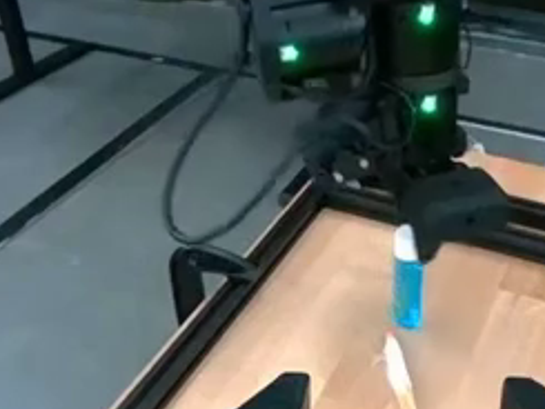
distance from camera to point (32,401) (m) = 1.67
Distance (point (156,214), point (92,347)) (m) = 0.59
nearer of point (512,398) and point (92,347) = point (512,398)
